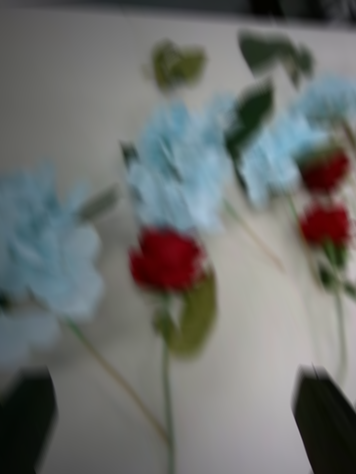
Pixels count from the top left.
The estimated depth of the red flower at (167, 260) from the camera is 28 cm.
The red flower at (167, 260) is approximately 7 cm in width.
